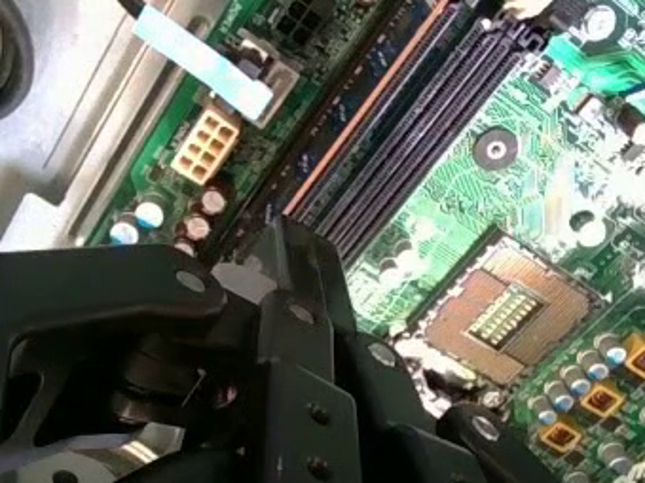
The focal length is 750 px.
Let me know the depth of the ram at [389, 89]. (Unit: inches) Just the number.
6.6
camera to point [549, 57] distance pls
(Unit: inches) Just the number.
7.9
Quick one: depth of point [270, 366] in inches? Just the number.
3.8
Check: point [88, 319] nearer than 8 inches to camera? Reply YES or NO.
YES
In this image, is point [545, 107] over 15 inches away from the camera? Reply YES or NO.
NO
Camera distance of point [473, 194] in inches? Just the number.
8.5
